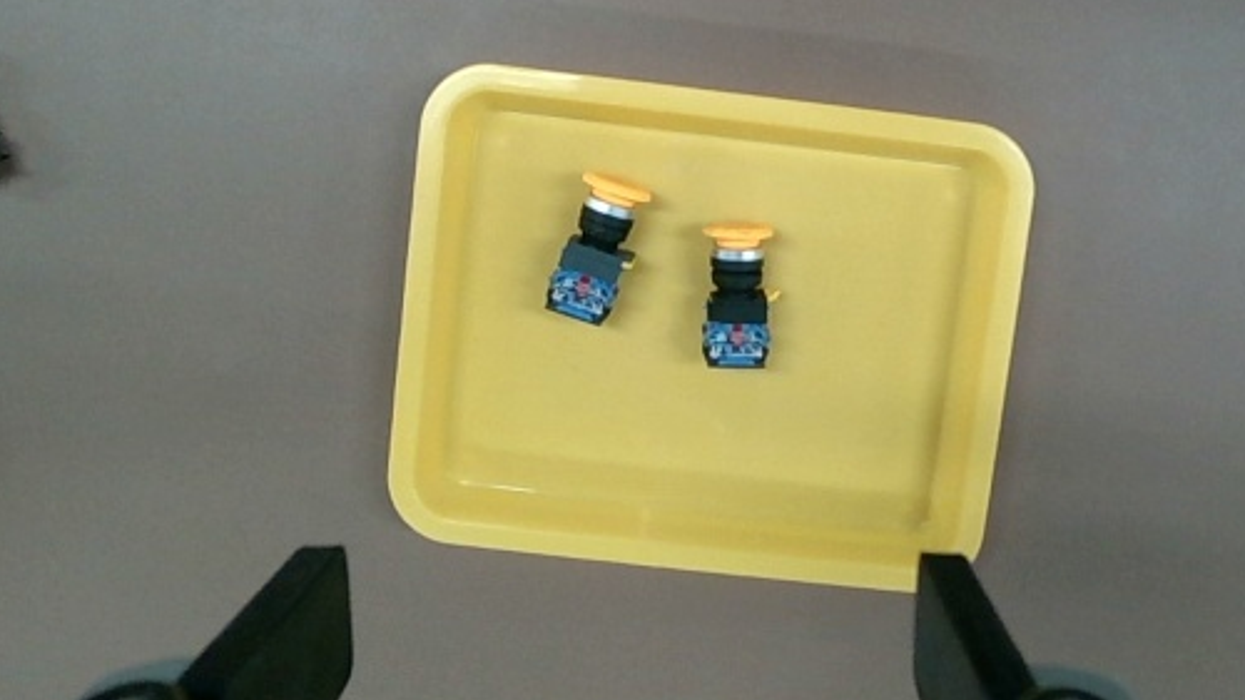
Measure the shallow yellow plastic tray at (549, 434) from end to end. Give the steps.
True size ~ 33.0 cm
Edge pixels: (407, 297), (1006, 363)
Size in pixels = sqrt((1006 - 407)**2 + (363 - 297)**2) = 603 px
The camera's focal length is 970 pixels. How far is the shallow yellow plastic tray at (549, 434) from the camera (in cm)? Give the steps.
Depth = focal length * true size / size in pixels = 970 * 33.0 / 603 = 53.1 cm
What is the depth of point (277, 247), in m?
0.545
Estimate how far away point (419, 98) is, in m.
0.541
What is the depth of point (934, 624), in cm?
13.6
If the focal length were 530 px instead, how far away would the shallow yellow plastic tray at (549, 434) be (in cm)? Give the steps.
Depth = focal length * true size / size in pixels = 530 * 33.0 / 603 = 29.0 cm
